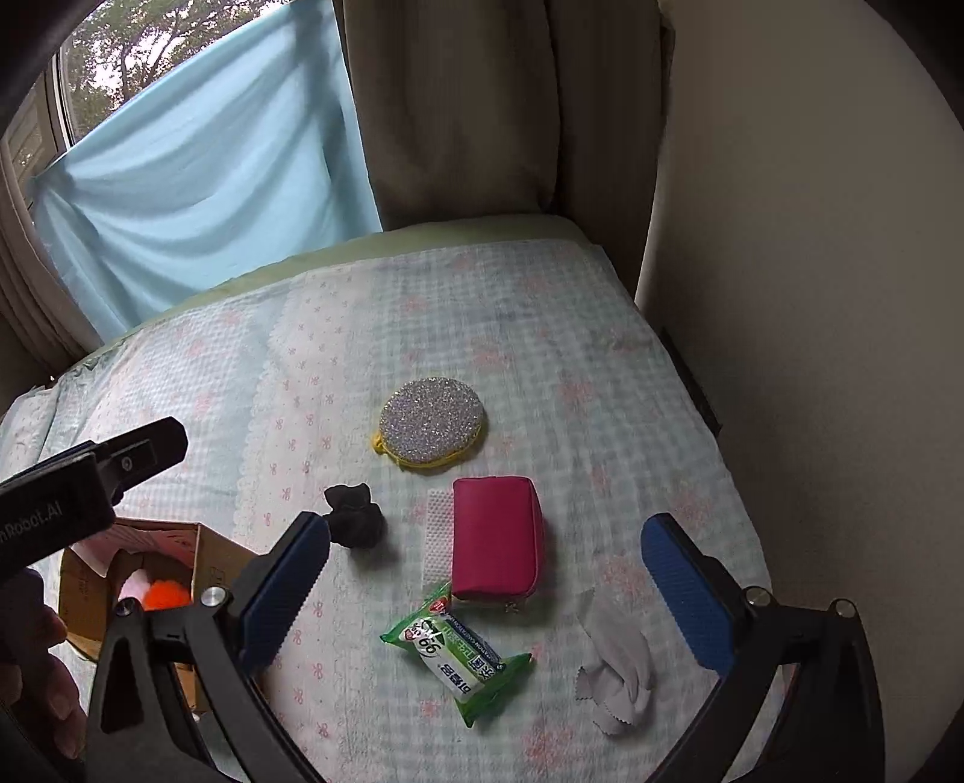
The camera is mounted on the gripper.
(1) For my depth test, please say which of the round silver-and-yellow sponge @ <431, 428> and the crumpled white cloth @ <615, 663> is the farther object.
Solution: the round silver-and-yellow sponge
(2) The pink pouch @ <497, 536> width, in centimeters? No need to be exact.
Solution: 7 cm
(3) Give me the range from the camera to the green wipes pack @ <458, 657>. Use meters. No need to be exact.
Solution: 0.22 m
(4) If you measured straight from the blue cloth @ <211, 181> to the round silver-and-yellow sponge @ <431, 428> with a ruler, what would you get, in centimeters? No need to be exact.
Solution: 93 cm
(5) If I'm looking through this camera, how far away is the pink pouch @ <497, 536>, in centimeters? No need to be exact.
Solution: 27 cm
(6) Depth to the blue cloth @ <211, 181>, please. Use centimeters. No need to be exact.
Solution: 62 cm
